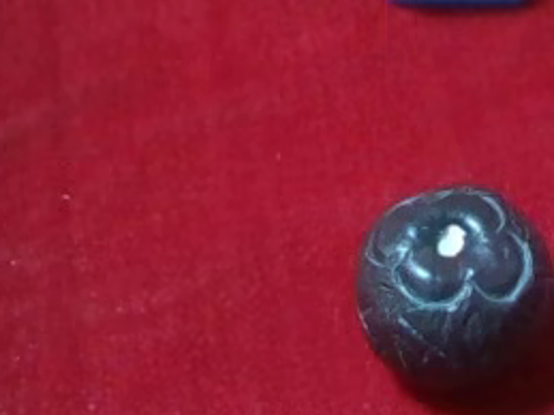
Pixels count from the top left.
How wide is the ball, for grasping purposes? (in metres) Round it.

0.06

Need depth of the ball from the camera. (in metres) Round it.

0.36

